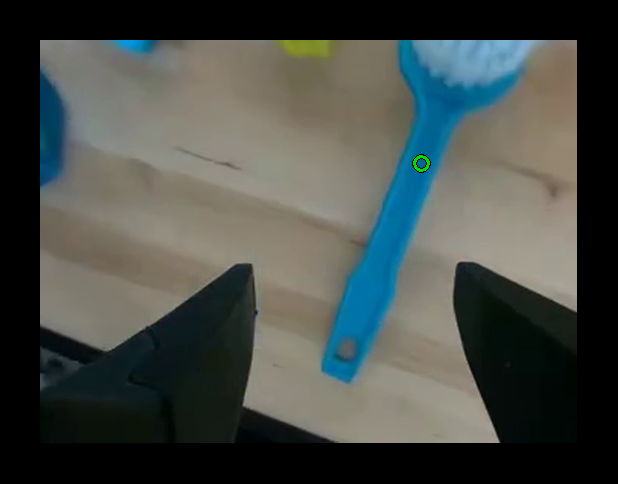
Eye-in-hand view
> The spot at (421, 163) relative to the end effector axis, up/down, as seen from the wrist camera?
Up: 0.6 centimeters
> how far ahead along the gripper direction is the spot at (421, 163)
7.9 centimeters
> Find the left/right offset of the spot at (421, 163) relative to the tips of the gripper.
Right: 2.6 centimeters
